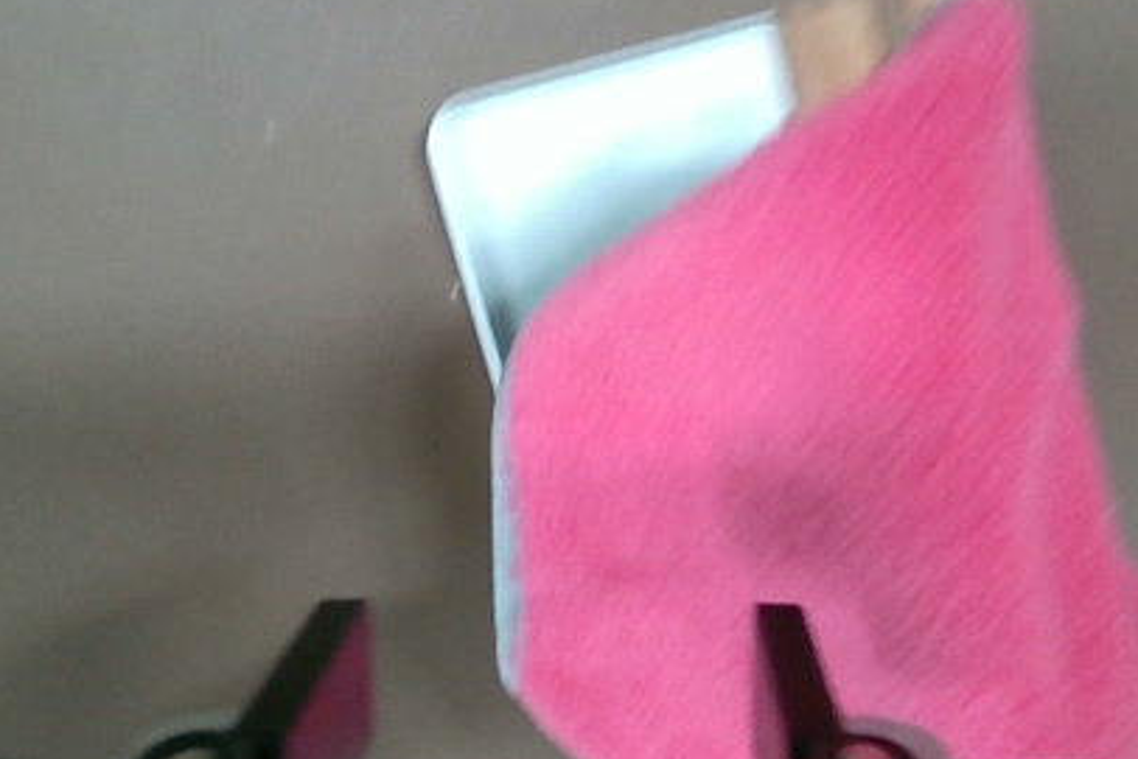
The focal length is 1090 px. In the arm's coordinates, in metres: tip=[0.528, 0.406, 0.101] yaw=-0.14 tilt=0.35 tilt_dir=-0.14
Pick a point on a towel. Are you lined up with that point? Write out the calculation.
Towel: pixel (805, 393)
Where the gripper would land: (530, 605)
Error right in the image ≈ 0.049 m
Error up in the image ≈ 0.033 m
Image right, in the arm's axes = (cos(yaw), sin(yaw)) = (cos(-0.14), sin(-0.14)) = (0.990, -0.140)
Image up, in the arm's axes = (-sin(yaw), cos(yaw)) = (0.140, 0.990)
Move = error right × image right + error up × image up = 0.049 × (0.990, -0.140) + 0.033 × (0.140, 0.990) = (0.053, 0.026) m
Goal = tip + move = (0.528, 0.406) + (0.053, 0.026) = (0.581, 0.432) m
Length of the move = √(0.053² + 0.026²) = 0.059 m
Lined up (within 0.02 m)? 0.059 ≥ 0.02, so no
